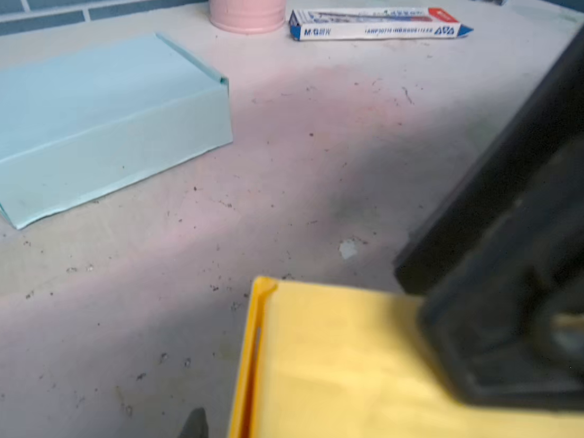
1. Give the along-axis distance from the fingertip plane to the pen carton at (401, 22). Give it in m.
0.382
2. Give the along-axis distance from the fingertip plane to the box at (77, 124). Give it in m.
0.146
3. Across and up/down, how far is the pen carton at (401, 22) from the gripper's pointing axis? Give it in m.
right: 0.177, up: 0.090
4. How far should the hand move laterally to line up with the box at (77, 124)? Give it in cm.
left: 9.6
